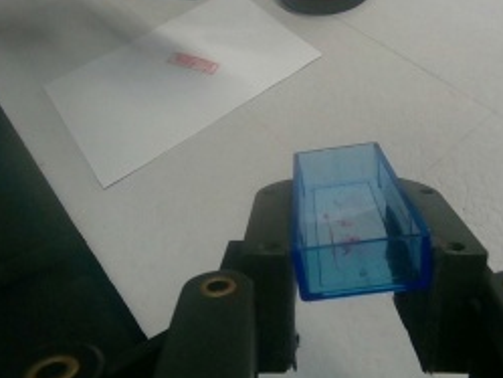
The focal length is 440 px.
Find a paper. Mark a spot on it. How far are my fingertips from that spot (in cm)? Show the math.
Where the fingertips would meet: pixel (338, 216), depth ~ 11.2 cm
Paper: pixel (152, 93), depth ~ 26.7 cm
Ahead = object depth - fingertip depth = 26.7 - 11.2 = 15.5 cm
Right of the fingertips ~ -10.1 cm
Down from the fingertips ~ -6.6 cm
Total distance = sqrt(ahead**2 + right**2 + down**2) = sqrt(15.5**2 + (-10.1)**2 + (-6.6)**2) = 19.6 cm
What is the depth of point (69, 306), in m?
0.20
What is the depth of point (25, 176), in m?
0.25
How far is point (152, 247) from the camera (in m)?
0.21
